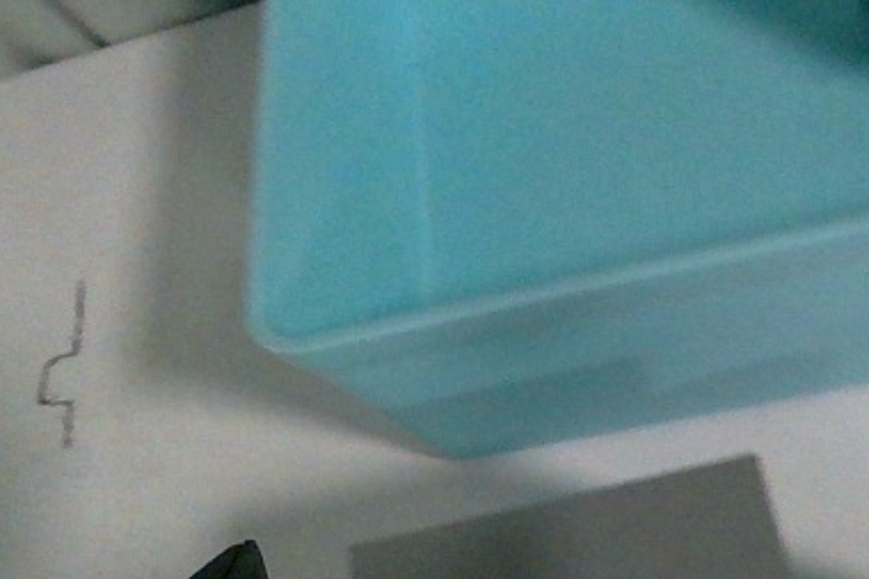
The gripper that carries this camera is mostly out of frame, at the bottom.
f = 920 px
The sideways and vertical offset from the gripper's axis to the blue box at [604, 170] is 1.6 centimetres to the right and 3.3 centimetres down.
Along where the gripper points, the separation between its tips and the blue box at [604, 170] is 23.3 centimetres.
